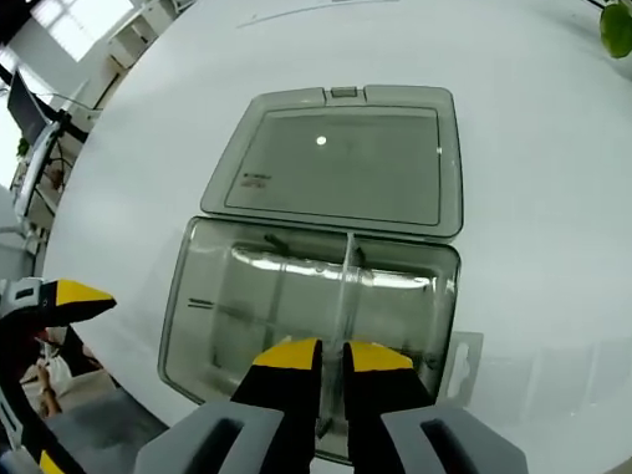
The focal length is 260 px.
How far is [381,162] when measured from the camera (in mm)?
158

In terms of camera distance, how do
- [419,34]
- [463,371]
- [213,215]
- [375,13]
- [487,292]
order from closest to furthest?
[463,371], [487,292], [213,215], [419,34], [375,13]

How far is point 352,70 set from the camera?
225 millimetres

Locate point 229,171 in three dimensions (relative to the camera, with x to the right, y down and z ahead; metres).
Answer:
(-0.065, -0.049, 0.185)

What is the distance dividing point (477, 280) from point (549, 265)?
5.8cm

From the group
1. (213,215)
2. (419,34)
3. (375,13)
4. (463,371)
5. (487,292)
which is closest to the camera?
(463,371)

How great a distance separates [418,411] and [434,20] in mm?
379

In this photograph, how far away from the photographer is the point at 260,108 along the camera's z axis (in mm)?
203

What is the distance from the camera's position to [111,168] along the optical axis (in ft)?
1.097

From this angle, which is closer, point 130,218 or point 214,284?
point 214,284

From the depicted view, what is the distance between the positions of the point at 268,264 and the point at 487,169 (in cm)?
17.5

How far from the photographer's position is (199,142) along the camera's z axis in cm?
26.1

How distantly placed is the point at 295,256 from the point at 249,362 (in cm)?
8.5

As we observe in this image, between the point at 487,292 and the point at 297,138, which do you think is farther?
the point at 297,138

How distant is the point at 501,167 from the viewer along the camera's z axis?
15.4cm

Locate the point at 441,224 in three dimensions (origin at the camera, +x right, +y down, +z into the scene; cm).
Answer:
(6.4, -0.6, 12.5)

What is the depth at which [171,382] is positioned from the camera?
0.133 metres

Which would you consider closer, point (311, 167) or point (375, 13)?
point (311, 167)

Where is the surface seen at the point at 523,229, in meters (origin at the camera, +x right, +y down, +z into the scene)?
(0.139, -0.003, 0.138)

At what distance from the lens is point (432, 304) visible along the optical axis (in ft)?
0.474

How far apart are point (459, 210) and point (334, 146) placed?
95mm

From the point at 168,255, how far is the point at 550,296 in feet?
1.032

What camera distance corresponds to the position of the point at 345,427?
13.4cm
